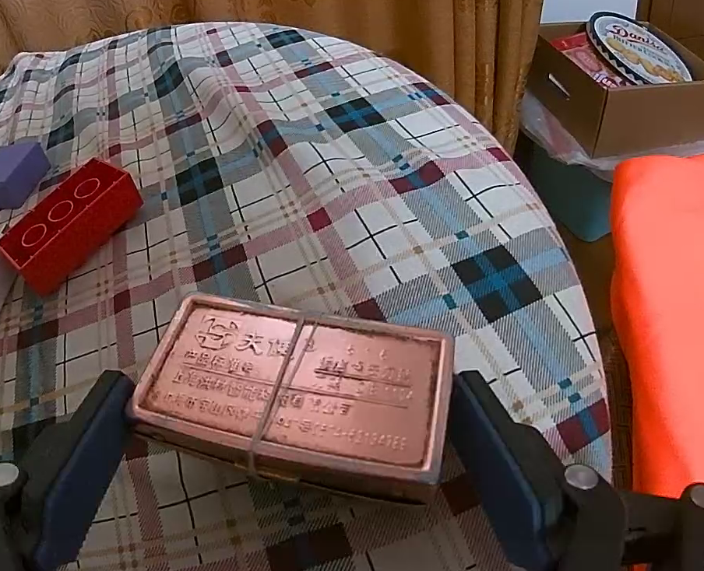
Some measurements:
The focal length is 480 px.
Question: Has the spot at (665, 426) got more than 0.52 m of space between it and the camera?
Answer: nope

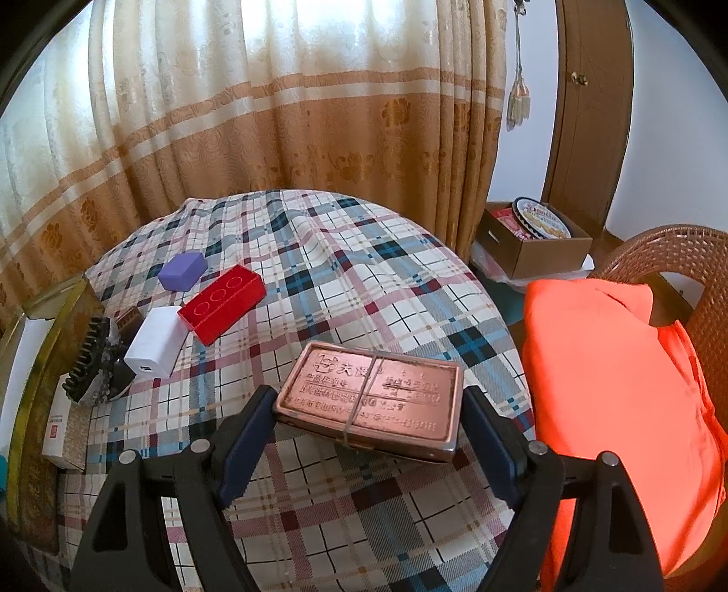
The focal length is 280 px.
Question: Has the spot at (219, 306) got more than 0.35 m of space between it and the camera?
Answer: nope

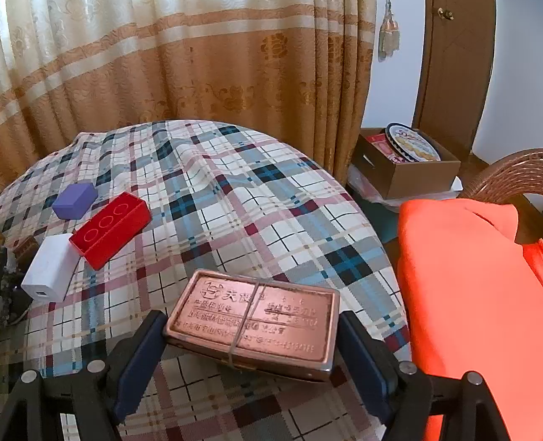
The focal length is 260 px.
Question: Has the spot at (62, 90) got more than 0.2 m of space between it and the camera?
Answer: yep

